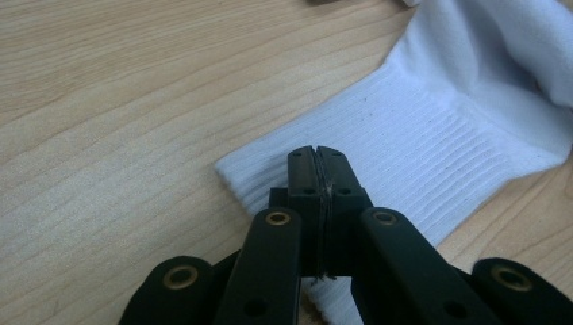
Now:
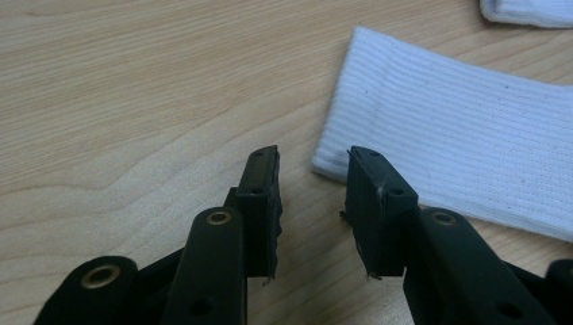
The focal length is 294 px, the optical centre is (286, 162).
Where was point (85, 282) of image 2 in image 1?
on the gripper
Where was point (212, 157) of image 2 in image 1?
[36, 153]
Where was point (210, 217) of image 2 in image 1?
on the gripper
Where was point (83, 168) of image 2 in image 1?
out of view
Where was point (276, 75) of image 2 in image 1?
[121, 59]
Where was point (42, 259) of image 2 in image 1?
out of view
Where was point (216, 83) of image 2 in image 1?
[46, 67]
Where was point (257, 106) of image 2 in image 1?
[95, 94]
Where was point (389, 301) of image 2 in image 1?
hidden
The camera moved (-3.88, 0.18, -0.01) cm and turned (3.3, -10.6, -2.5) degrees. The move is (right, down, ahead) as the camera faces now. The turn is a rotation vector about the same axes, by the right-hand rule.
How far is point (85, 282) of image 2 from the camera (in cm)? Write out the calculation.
In image 1: it moves with the camera, so can't triangulate
Depth by eye ≈ 5.5 cm
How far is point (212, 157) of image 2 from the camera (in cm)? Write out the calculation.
In image 1: (36, 153)
Lens distortion: small
With the camera's turn undone = (36, 153) rotated by (-3.3, 10.6, 2.5) degrees = (118, 162)
Parallax in x = 118 − 212 = -94 px
Pixels from centre = 118 − 286 = -168 px
Depth = (focal length × move right − pixels from centre × move ahead) / parallax = (294 × (-3.88) − (-168) × (-0.01)) / (-94) = (-1140.72 − 1.68) / (-94) = -1142.4 / (-94) = 12.2 cm
